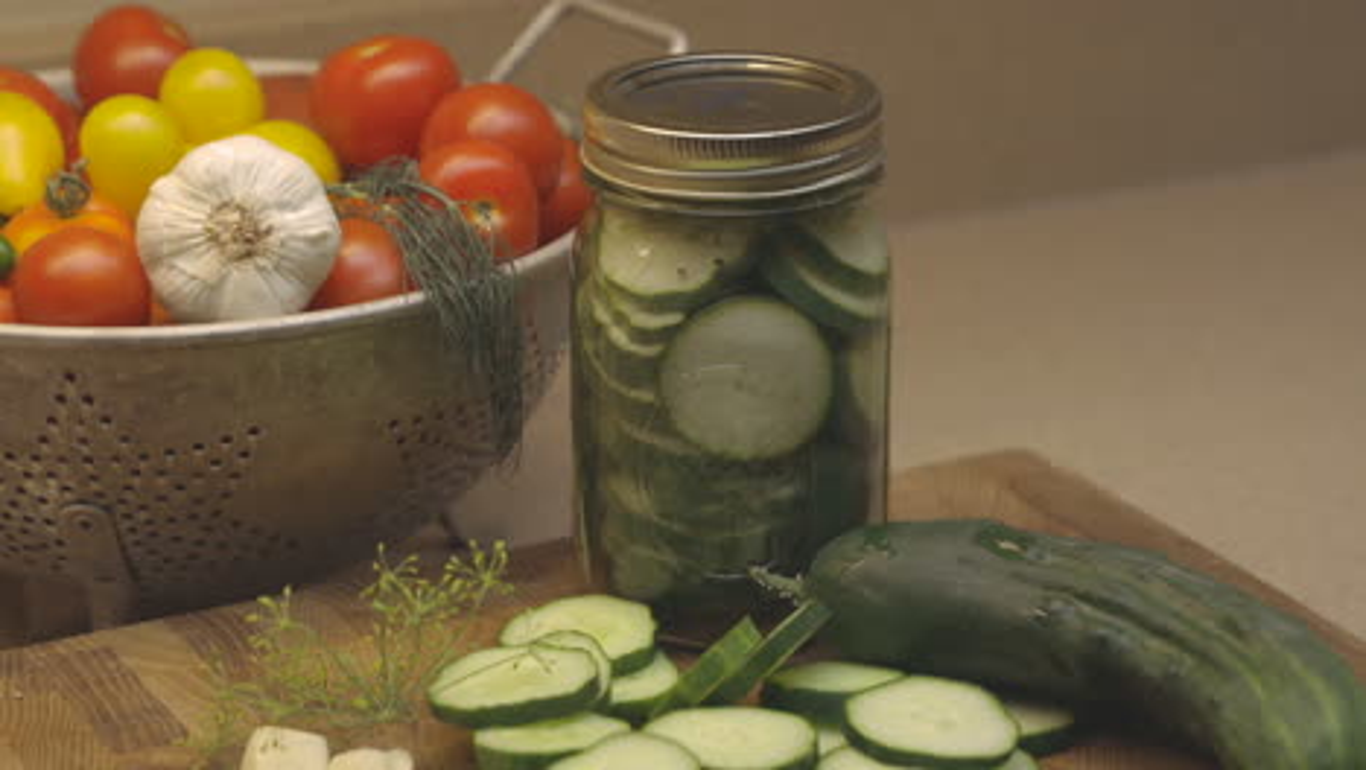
To fit around the glass mason jar at x=725, y=322, the fingers should spread 9.5 cm.
To fit around the pickle slice in jar at x=748, y=377, the fingers should spread 5.2 cm.
Along its longest axis, the glass mason jar at x=725, y=322 measures 17.0 cm.
From where the picture was taken, the metal jar lid is about 94.5 cm away.
At its longest, the metal jar lid measures roughly 8.9 cm.
